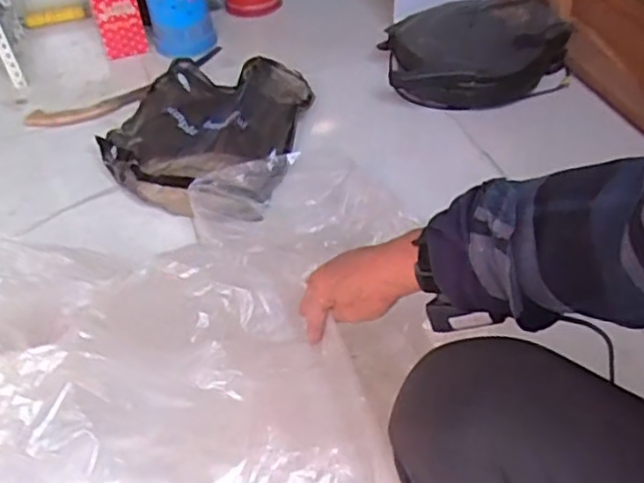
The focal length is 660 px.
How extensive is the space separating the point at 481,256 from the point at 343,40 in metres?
1.23

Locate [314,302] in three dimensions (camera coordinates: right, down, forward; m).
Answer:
(-0.007, 0.061, 0.670)

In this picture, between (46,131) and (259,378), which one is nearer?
(259,378)

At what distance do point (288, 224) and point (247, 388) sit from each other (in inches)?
19.73

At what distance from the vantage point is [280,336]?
72.0 cm

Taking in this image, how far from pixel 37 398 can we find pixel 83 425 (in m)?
0.04

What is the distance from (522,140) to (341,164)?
61.7 centimetres

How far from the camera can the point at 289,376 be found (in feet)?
2.16

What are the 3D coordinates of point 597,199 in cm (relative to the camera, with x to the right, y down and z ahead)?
(17.0, -2.6, 39.6)

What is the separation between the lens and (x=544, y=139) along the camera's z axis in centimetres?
152.1

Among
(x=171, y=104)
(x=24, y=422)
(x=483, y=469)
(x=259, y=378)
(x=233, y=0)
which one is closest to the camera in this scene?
(x=483, y=469)

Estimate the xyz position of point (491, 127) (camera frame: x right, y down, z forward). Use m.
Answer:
(0.382, -0.258, 1.455)

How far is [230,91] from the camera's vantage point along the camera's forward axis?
4.642 ft

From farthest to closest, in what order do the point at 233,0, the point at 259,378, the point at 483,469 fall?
the point at 233,0 > the point at 259,378 > the point at 483,469

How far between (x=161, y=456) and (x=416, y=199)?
39.67 inches

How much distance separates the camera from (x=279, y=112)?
1411mm

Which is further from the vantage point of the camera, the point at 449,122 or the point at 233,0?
the point at 233,0

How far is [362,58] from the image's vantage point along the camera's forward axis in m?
1.59

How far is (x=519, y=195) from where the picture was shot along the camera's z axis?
450 mm

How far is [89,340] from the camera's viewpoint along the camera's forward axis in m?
0.62

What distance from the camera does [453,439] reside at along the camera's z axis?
1.258 feet

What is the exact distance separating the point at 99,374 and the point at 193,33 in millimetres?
1061
